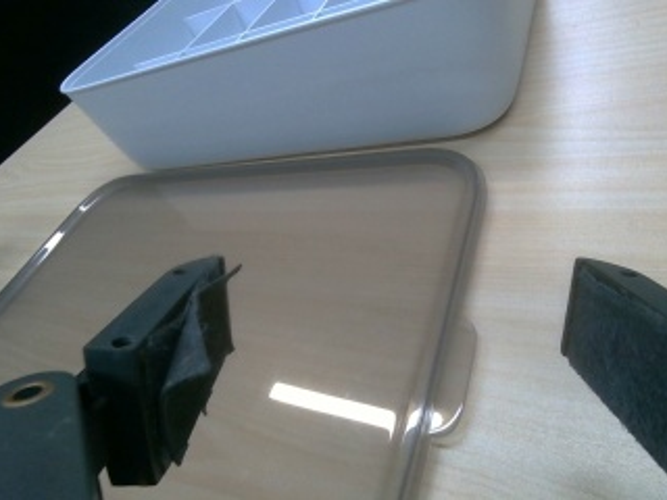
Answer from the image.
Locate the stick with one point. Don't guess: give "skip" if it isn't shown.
skip
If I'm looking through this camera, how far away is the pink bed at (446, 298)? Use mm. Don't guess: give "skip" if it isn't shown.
skip
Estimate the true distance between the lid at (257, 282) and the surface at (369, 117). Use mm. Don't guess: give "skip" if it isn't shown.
110
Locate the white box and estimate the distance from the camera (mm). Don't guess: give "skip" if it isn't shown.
(330, 84), 243 millimeters
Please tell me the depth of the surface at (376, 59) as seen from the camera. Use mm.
220
